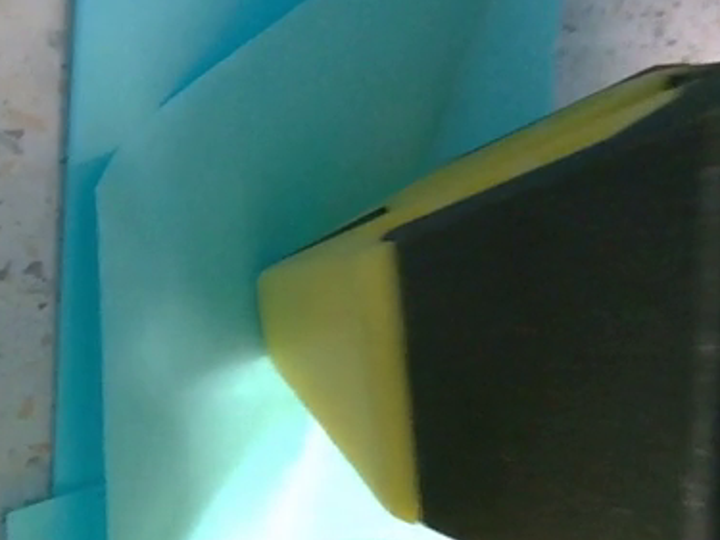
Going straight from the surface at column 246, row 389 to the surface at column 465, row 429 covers 4.4 centimeters.
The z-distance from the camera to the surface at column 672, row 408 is 7.1 centimeters.
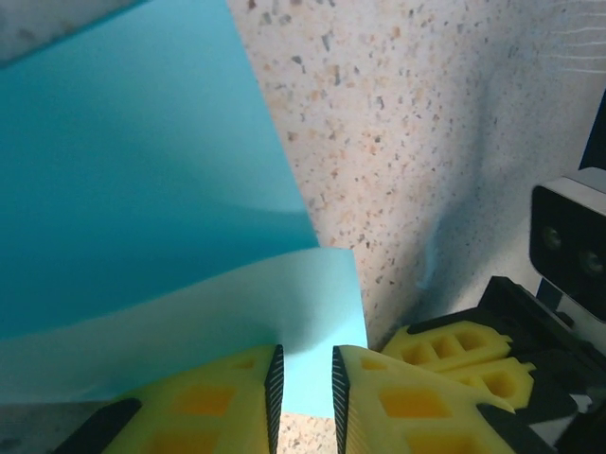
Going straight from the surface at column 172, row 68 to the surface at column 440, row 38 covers 9.9 centimeters.
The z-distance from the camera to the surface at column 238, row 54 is 6.9 centimeters.
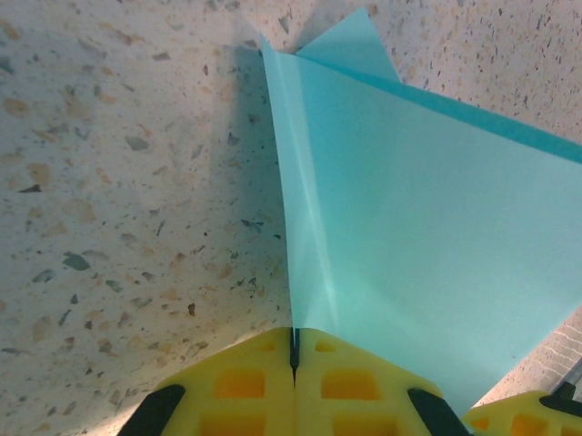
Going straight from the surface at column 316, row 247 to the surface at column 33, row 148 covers 7.4 centimeters.
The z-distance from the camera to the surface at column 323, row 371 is 6.9 centimeters.
